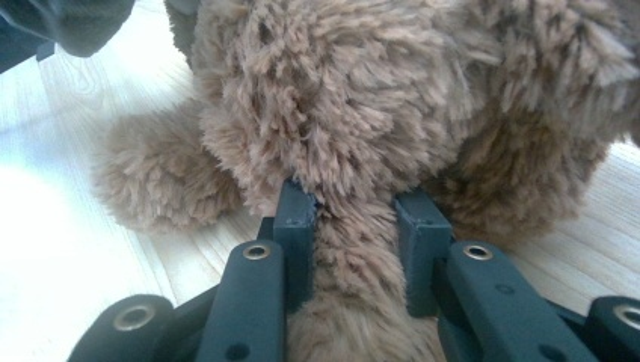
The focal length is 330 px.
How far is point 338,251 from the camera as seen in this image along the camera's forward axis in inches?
3.31

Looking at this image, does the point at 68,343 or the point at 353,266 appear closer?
the point at 353,266

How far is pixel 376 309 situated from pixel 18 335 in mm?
186

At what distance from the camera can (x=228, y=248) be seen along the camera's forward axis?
16.0 cm

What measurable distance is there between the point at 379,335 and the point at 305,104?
6.0 centimetres

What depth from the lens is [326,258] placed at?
8.4 centimetres

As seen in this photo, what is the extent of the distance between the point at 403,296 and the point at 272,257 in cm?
3.5

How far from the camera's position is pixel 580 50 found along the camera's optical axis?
0.225 ft

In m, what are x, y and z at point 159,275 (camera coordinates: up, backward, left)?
(-0.046, -0.161, 0.079)

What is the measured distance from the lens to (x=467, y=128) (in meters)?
0.085

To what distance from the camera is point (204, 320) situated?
2.56 inches

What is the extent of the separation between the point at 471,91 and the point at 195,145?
114mm

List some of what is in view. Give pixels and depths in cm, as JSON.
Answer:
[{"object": "plush toy", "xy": [355, 113], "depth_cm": 8.1}]

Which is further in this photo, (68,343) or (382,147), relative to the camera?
(68,343)

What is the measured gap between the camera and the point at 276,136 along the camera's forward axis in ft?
0.297

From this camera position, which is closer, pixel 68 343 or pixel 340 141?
pixel 340 141

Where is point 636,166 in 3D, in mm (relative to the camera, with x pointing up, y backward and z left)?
(6, -133, -130)

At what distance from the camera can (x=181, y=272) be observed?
159 millimetres
